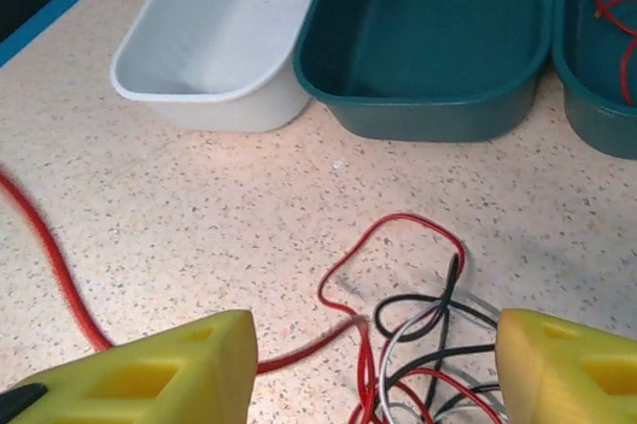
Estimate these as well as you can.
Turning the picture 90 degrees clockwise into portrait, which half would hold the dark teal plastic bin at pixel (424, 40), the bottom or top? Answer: bottom
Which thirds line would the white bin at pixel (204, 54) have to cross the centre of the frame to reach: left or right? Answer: right
